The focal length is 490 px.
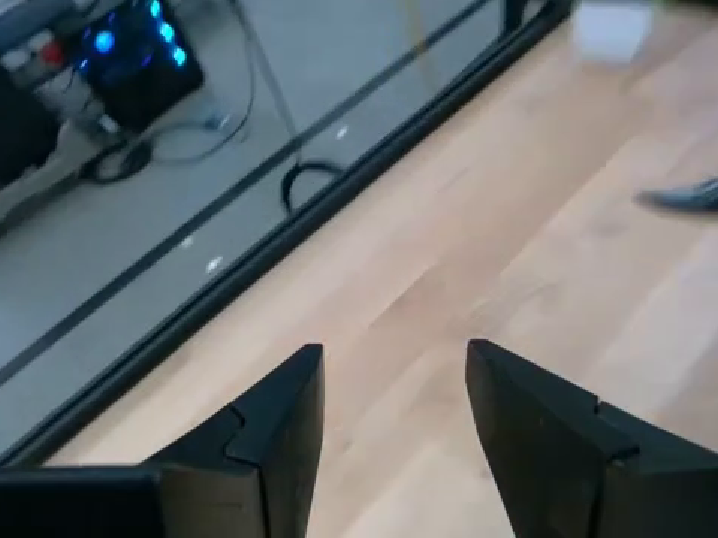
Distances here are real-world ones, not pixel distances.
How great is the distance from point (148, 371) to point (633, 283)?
1.266ft

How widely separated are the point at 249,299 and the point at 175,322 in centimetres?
6.4

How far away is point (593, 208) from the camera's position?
405 millimetres

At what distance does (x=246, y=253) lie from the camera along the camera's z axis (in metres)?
0.434

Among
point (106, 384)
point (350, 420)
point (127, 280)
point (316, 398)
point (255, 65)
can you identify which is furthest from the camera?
point (255, 65)

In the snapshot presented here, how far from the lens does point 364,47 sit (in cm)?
232.4

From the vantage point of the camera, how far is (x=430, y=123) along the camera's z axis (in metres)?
0.496

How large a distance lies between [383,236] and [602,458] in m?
0.378

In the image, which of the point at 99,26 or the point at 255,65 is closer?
the point at 99,26

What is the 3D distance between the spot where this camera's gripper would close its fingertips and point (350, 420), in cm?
24.7

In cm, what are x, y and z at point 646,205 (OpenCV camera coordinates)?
(23.2, -5.1, 39.5)

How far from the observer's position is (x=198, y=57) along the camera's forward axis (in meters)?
2.619

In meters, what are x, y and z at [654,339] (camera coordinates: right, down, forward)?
(0.200, 0.048, 0.331)

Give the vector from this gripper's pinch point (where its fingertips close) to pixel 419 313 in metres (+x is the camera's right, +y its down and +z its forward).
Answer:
(0.040, 0.014, 0.271)

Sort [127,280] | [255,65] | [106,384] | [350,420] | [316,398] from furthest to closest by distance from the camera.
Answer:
[255,65] → [127,280] → [106,384] → [350,420] → [316,398]

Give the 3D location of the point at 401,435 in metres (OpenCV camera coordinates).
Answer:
(0.028, 0.113, 0.327)

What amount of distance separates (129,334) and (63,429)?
1.299 meters

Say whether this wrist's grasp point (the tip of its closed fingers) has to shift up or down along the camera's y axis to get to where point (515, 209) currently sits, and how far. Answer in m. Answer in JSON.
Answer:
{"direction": "up", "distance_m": 0.071}

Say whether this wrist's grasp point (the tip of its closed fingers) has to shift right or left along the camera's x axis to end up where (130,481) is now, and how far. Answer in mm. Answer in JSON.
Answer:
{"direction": "left", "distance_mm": 24}

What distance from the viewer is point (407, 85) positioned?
2063 mm

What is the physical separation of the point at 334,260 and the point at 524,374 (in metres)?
0.348

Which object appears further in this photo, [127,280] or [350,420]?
[127,280]

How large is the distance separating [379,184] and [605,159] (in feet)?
0.666

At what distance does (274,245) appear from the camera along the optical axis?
0.434 metres

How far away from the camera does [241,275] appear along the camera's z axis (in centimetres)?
42.3

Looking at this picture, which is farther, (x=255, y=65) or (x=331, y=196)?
(x=255, y=65)

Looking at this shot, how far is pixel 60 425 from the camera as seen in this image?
1.220 ft
